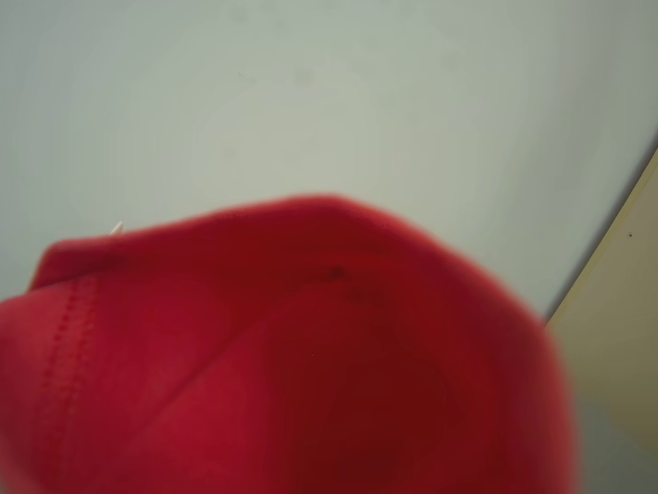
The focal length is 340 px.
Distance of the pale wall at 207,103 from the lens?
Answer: 35.6 cm
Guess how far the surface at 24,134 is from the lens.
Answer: 30.2 cm
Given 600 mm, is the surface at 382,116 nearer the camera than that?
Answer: Yes
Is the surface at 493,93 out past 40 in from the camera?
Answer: No
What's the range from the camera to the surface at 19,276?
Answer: 34.7 cm
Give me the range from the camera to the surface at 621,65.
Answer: 53.7 cm
